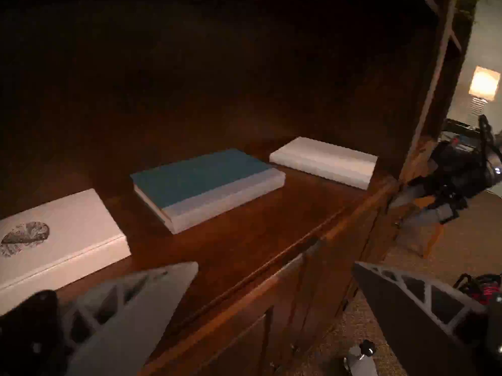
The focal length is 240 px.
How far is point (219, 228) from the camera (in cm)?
37.1
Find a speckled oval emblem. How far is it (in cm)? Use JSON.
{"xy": [33, 232], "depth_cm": 26.8}
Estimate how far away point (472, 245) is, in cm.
165.1
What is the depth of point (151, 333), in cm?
7.6
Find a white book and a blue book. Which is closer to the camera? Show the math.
White book: at (315, 157), depth ≈ 60.5 cm
Blue book: at (187, 192), depth ≈ 39.1 cm
Comparison: 39.1 < 60.5
Closer to the camera: blue book
